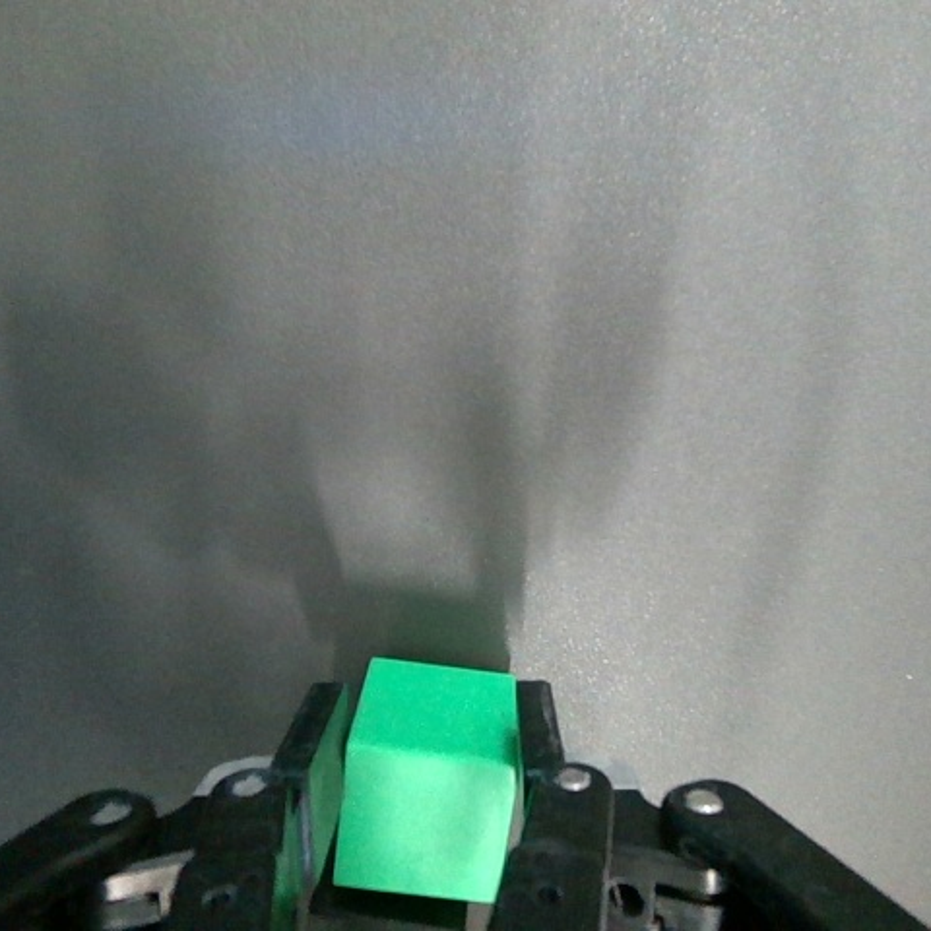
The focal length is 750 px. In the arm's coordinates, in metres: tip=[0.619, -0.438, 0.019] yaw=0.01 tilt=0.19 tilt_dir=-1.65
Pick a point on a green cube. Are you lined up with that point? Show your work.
Green cube: at (431, 761)
Going straight down, the gripper lands at: (432, 758)
Error right in the image ≈ 0.001 m
Error up in the image ≈ 0.014 m
Image right, in the arm's axes = (cos(yaw), sin(yaw)) = (cos(0.01), sin(0.01)) = (1.000, 0.010)
Image up, in the arm's axes = (-sin(yaw), cos(yaw)) = (-0.010, 1.000)
Move = error right · image right + error up · image up = 0.001 · (1.000, 0.010) + 0.014 · (-0.010, 1.000) = (0.001, 0.014) m
New position = tip + move = (0.619, -0.438) + (0.001, 0.014) = (0.620, -0.424) m
Distance to move = √(0.001² + 0.014²) = 0.014 m
Lined up (within 0.02 m)? 0.014 < 0.02, so yes
